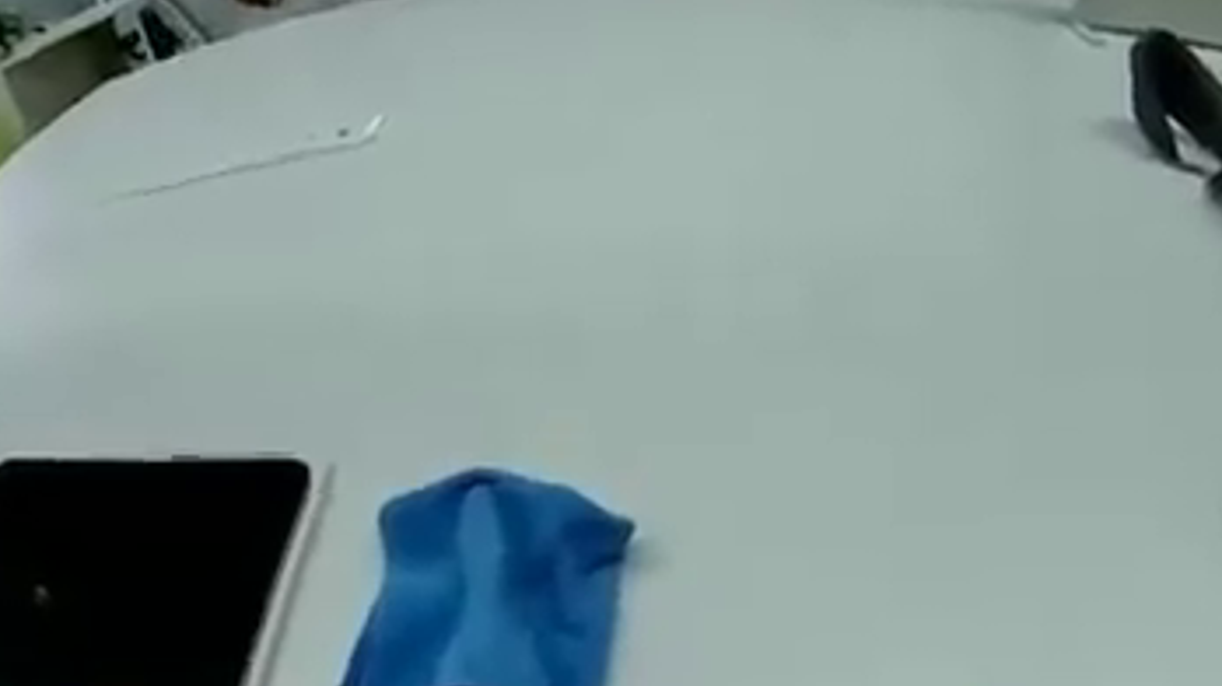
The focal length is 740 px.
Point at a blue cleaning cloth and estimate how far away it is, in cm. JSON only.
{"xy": [484, 645], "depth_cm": 19.9}
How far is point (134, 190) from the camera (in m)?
0.615
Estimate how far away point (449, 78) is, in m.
0.644
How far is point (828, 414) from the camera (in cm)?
27.2
